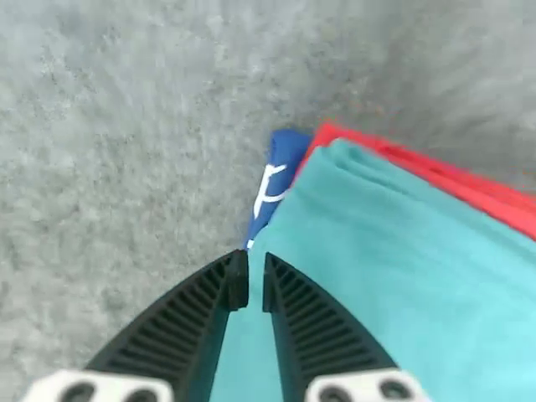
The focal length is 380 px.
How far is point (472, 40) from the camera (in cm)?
18.8
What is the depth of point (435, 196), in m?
0.150
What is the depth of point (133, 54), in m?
0.173
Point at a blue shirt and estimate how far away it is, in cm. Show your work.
Position in the image: (284, 160)
Opposite edges: (260, 230), (294, 128)
Apparent size = sqrt((294 - 260)^2 + (230 - 128)^2) = 108 px
Physical size: about 5.3 cm
Distance from the camera = focal length * physical size / apparent size = 380 * 5.3 / 108 = 18.6 cm
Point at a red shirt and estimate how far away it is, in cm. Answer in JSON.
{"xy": [435, 172], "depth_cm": 15.0}
